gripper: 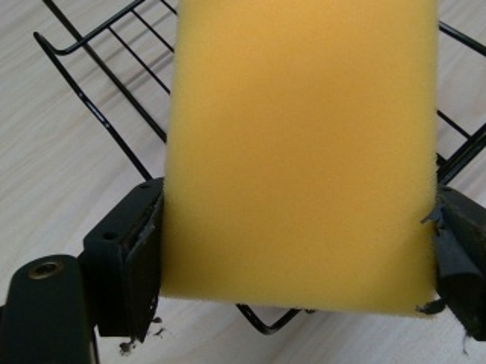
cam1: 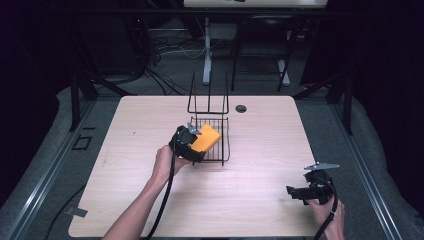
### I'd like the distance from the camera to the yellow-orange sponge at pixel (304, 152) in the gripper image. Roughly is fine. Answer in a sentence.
The depth of the yellow-orange sponge at pixel (304, 152) in the gripper image is 8 centimetres.

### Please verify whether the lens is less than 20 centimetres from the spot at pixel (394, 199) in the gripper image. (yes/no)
yes

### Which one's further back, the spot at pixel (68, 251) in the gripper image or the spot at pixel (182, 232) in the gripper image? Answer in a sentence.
For the spot at pixel (68, 251) in the gripper image versus the spot at pixel (182, 232) in the gripper image, the deeper object is the spot at pixel (68, 251) in the gripper image.

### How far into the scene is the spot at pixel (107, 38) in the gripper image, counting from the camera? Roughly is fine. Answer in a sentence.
The spot at pixel (107, 38) in the gripper image is at a depth of 25 centimetres.

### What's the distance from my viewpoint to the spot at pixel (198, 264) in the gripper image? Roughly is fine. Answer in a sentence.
In camera coordinates, the spot at pixel (198, 264) in the gripper image has a depth of 8 centimetres.

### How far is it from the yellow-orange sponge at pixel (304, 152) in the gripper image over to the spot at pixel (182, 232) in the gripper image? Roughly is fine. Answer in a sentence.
The spot at pixel (182, 232) in the gripper image lies at a distance from the yellow-orange sponge at pixel (304, 152) in the gripper image of about 4 centimetres.

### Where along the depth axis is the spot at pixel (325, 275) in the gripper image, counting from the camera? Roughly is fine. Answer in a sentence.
Measured from the camera, the spot at pixel (325, 275) in the gripper image is 8 centimetres away.

